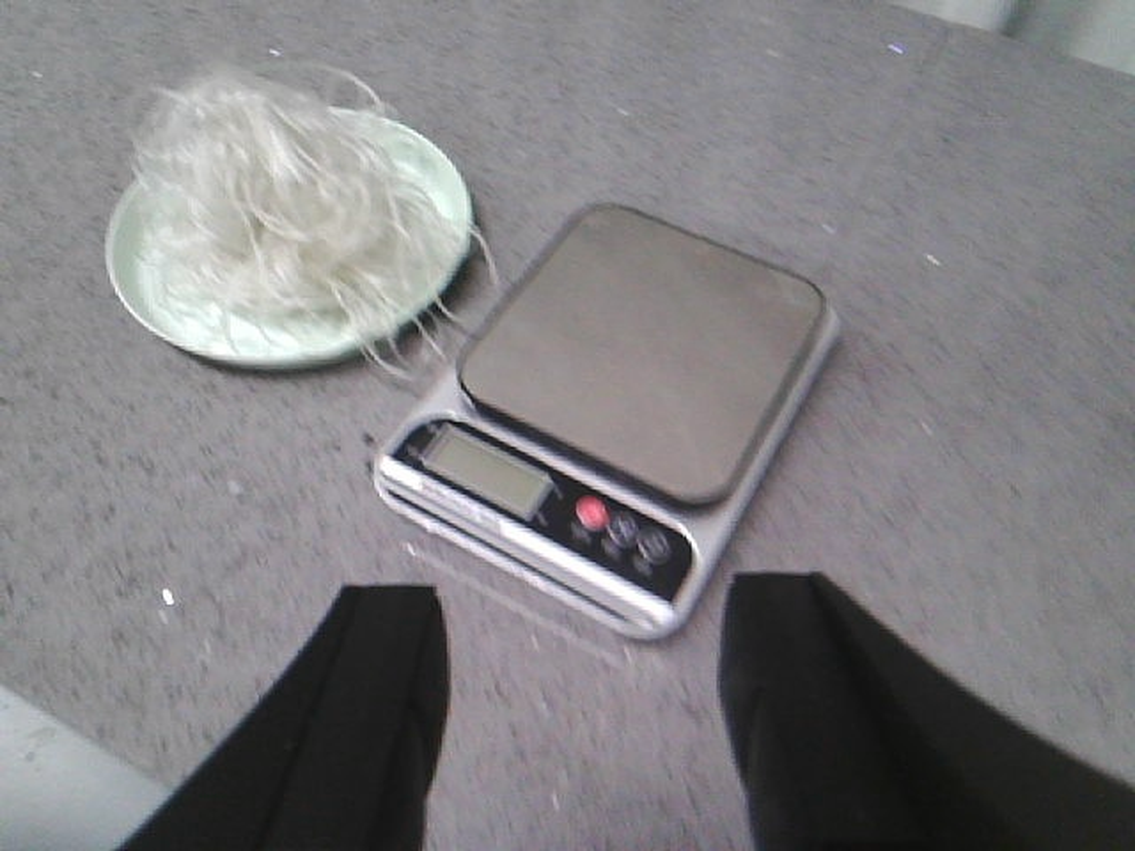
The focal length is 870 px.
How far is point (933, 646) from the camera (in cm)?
36.2
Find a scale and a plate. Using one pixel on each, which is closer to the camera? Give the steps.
Scale: pixel (593, 447), depth ≈ 37.0 cm
Plate: pixel (222, 335), depth ≈ 42.4 cm
Comparison: 37.0 < 42.4
Closer to the camera: scale
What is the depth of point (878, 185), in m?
0.517
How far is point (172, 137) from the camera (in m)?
0.425
